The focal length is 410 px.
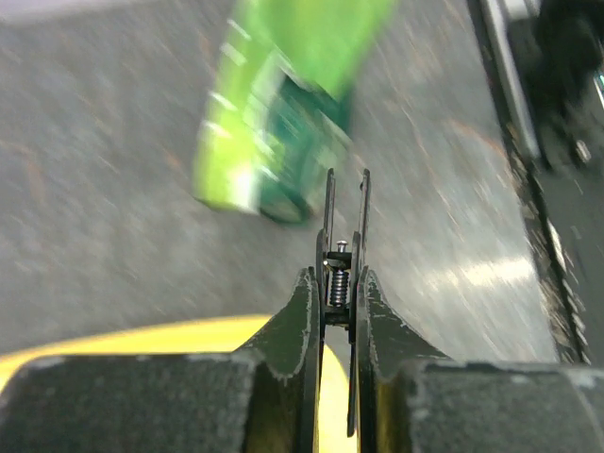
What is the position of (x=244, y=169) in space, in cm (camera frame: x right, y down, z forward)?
(-3.6, -3.6, 26.6)

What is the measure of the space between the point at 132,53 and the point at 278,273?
36.9 cm

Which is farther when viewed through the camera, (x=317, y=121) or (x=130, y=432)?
(x=317, y=121)

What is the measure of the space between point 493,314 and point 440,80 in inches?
10.43

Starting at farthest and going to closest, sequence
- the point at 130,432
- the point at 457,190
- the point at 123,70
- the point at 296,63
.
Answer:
the point at 123,70, the point at 457,190, the point at 296,63, the point at 130,432

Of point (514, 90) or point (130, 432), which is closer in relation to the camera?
point (130, 432)

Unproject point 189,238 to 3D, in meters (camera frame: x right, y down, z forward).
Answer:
(-0.120, 0.013, 0.457)

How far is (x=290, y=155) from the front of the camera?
31.9 cm

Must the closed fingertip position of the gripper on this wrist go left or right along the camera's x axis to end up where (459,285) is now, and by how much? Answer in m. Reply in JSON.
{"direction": "right", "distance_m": 0.136}

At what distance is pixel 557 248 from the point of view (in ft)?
1.200

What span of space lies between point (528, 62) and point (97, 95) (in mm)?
526

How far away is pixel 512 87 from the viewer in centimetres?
42.8

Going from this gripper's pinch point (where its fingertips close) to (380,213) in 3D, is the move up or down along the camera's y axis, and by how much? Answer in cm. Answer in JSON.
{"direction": "up", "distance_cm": 3.2}

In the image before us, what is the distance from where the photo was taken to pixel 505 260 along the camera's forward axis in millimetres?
374

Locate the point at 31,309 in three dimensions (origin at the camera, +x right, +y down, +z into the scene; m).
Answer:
(-0.290, 0.090, 0.472)

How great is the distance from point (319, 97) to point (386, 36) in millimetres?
215

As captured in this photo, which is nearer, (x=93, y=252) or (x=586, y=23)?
(x=586, y=23)

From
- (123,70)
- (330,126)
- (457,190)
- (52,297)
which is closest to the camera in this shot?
(330,126)

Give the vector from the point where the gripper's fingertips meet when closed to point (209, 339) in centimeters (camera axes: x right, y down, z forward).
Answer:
(-8.4, 6.7, 17.0)

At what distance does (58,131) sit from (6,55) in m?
0.169

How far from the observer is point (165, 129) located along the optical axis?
20.10 inches

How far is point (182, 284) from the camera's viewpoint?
0.441m

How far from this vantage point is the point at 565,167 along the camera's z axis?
1.257 feet

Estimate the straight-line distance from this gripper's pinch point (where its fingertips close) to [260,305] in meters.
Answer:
0.279

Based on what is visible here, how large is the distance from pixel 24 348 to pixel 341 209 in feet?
1.195

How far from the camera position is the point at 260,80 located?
0.896 feet

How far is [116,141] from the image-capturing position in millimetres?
521
